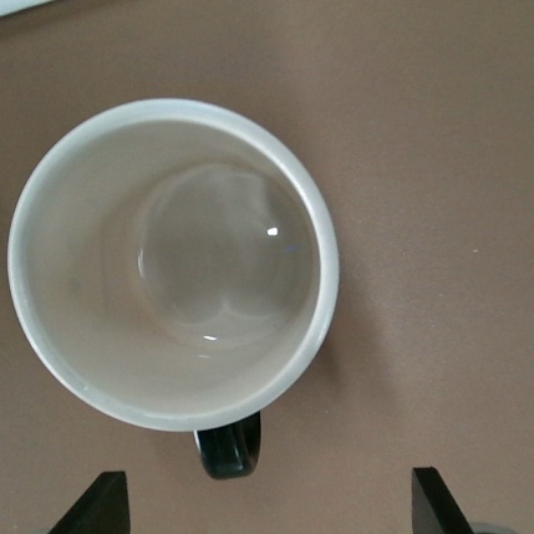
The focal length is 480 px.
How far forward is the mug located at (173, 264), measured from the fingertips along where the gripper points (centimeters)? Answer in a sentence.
In the pointing direction, the distance still to close between the jaws and the mug located at (173, 264) is 6.8 cm.
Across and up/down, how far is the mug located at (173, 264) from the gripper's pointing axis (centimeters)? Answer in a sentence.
The alignment correction needed for the mug located at (173, 264) in the gripper's own frame is 4.8 cm to the left and 6.9 cm up.
